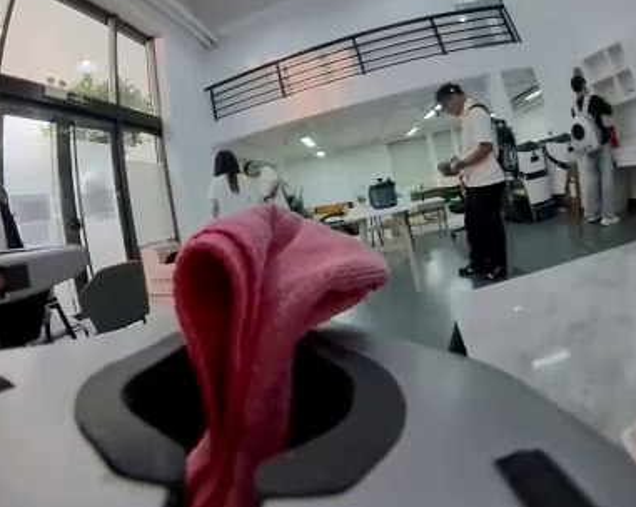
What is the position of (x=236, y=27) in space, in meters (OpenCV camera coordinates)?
(-1.436, -4.573, 3.620)

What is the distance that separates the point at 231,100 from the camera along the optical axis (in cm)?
412.6

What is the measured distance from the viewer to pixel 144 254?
9.263 feet

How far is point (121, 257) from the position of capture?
2631mm

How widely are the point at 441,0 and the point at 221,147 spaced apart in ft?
17.320

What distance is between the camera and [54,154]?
63.58 inches

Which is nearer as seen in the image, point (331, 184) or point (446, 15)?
point (446, 15)

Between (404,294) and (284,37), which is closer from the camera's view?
(404,294)

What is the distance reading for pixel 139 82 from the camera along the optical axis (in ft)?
9.082

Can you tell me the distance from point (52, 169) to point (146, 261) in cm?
163.0

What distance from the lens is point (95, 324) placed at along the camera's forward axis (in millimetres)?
1101

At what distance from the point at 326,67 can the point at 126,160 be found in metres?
3.755

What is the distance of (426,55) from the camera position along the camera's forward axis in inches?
135.91

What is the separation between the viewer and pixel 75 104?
1.681 m

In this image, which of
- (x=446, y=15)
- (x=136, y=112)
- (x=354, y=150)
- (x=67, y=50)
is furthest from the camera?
(x=354, y=150)

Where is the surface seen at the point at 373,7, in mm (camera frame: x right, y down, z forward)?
(1339, -4317, 3343)

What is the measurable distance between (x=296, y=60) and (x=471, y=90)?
3.392 meters

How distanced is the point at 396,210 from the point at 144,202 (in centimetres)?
330.8

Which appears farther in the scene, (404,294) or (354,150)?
(354,150)

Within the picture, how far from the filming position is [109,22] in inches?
73.67

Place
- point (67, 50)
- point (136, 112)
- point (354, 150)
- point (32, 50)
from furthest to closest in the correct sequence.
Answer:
1. point (354, 150)
2. point (136, 112)
3. point (67, 50)
4. point (32, 50)

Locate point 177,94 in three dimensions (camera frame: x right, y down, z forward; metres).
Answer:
(-2.339, -2.708, 3.280)

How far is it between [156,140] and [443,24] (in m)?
5.546
